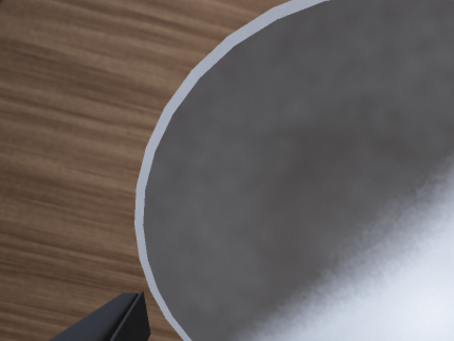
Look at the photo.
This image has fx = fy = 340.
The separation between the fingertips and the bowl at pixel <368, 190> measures 8.2 centimetres.
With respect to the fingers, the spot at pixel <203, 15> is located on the left.
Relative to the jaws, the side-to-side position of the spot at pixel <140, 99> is 7.1 centimetres to the left.
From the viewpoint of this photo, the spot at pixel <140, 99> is 15.5 centimetres away.
